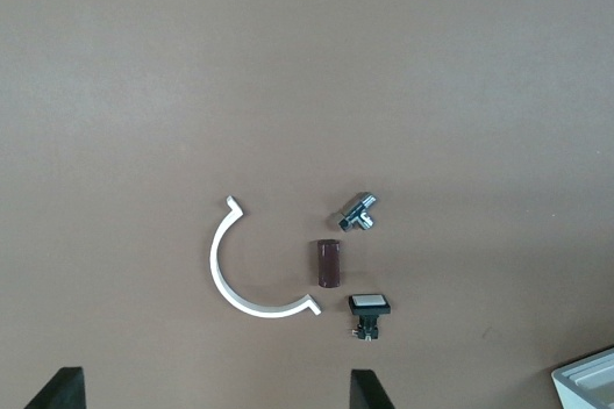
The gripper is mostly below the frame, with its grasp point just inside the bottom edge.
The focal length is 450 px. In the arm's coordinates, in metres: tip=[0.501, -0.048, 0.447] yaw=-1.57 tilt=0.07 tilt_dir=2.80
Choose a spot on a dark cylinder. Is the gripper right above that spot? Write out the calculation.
Dark cylinder: at (328, 248)
Where the gripper would land: (246, 217)
Gap right in the picture ≈ 0.108 m
Gap up in the picture ≈ -0.039 m
Picture right, in the arm's axes = (cos(yaw), sin(yaw)) = (cos(-1.57), sin(-1.57)) = (0.001, -1.000)
Picture up, in the arm's axes = (-sin(yaw), cos(yaw)) = (1.000, 0.001)
Move = gap right · picture right + gap up · picture up = 0.108 · (0.001, -1.000) + (-0.039) · (1.000, 0.001) = (-0.039, -0.108) m
Goal = tip + move = (0.501, -0.048) + (-0.039, -0.108) = (0.462, -0.156) m
Distance to move = √((-0.039)² + (-0.108)²) = 0.115 m
Lined up (within 0.02 m)? 0.115 ≥ 0.02, so no
